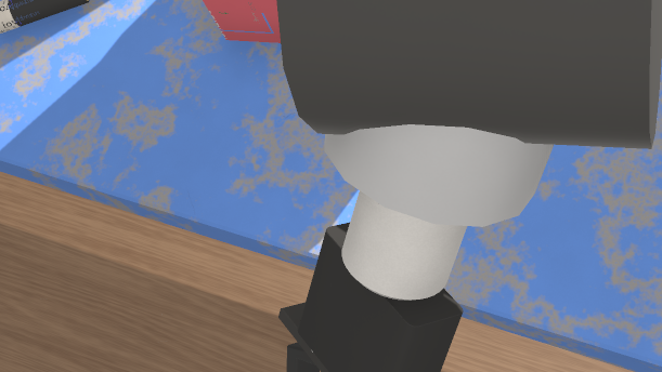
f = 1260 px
The distance from the camera to the battery seen at x=36, y=4 is 85 cm.
The picture puts the spot at x=68, y=216 at a depth of 185 cm.
The distance from the camera to the spot at x=55, y=91 minus the distance to the spot at x=502, y=199 comes out to 42 cm.
The depth of the spot at x=270, y=18 is 79 cm.
